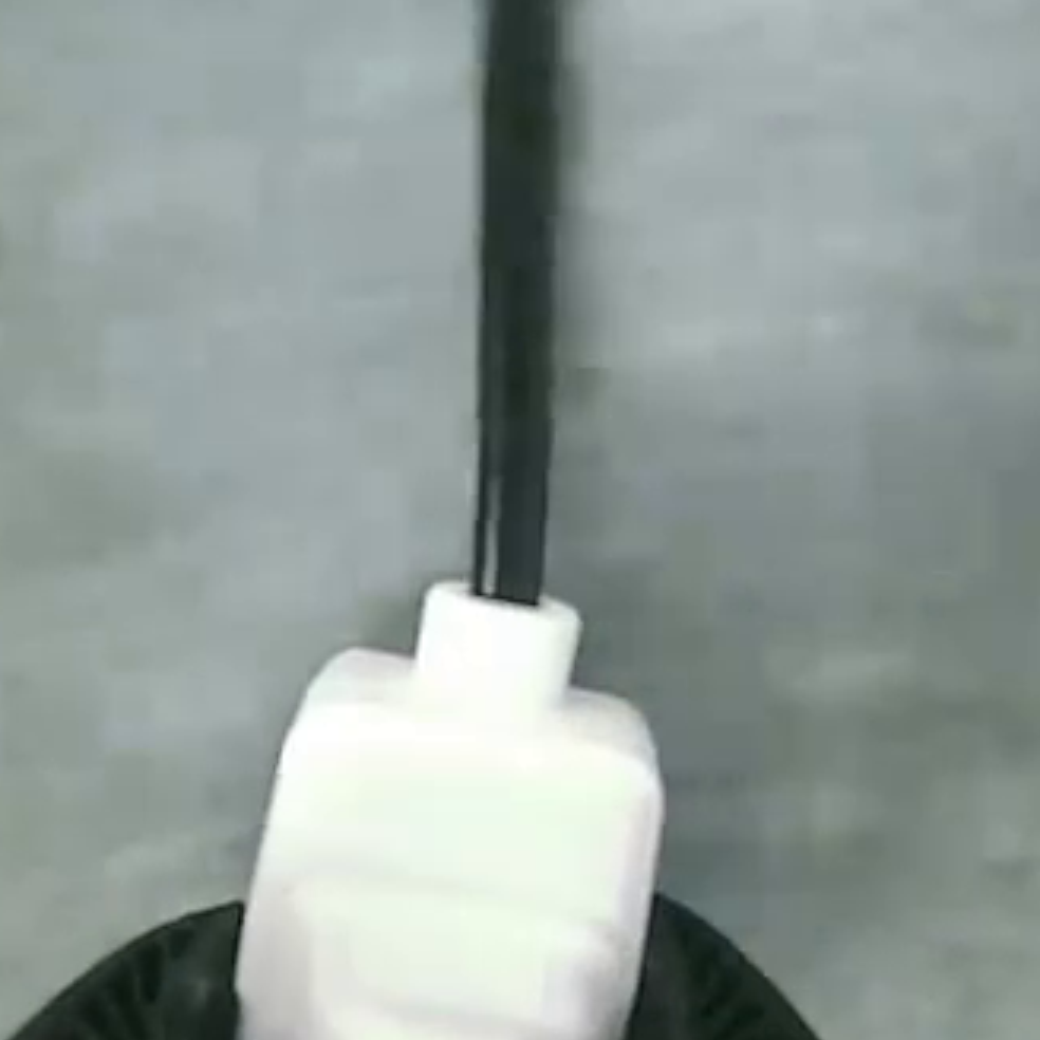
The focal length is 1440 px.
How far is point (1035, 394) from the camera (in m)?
0.120
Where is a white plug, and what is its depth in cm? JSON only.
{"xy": [455, 867], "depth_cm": 11.3}
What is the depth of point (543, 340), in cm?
12.2
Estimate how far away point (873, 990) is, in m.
0.135
